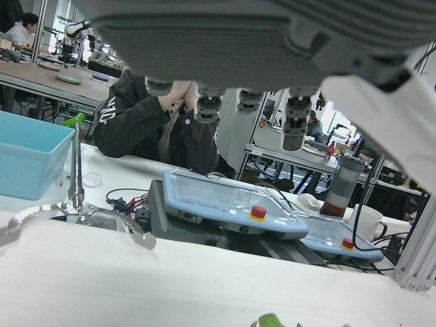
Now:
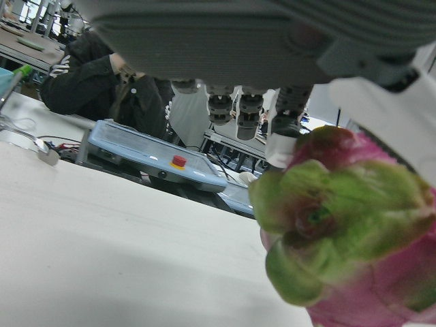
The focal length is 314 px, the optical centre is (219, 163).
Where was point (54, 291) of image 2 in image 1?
out of view
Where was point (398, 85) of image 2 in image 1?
on the gripper
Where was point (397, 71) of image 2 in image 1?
on the gripper
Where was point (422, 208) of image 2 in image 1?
out of view
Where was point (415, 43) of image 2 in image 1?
on the gripper
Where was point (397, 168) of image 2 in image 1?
out of view
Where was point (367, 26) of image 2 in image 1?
on the gripper
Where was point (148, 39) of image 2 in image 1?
on the gripper
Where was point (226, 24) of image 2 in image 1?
on the gripper
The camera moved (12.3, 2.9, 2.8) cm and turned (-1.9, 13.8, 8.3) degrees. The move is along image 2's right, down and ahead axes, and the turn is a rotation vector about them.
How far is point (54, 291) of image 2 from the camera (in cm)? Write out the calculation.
Match in image 1: out of view, so can't triangulate
Estimated depth ≈ 19.0 cm
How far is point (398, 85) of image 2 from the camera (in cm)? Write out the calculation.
Match in image 1: it moves with the camera, so can't triangulate
Estimated depth ≈ 7.2 cm
